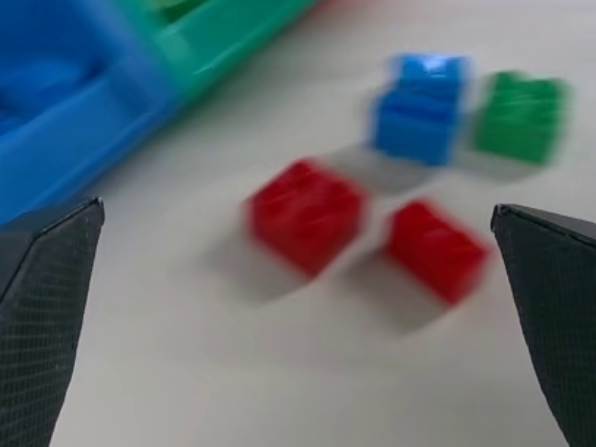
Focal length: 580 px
Sliding a ruler held flat across the picture from its bottom edge upward, which of the green brick located at <520, 123> or the red block located at <306, 216> does the ruler reach first?
the red block
Were the green brick located at <520, 123> swapped with the red block located at <306, 216>, would the green brick located at <520, 123> move toward the right side of the frame?
no
Which has fewer pixel columns between it and the image's left edge: the green brick located at <520, 123> or the red block located at <306, 216>?
the red block
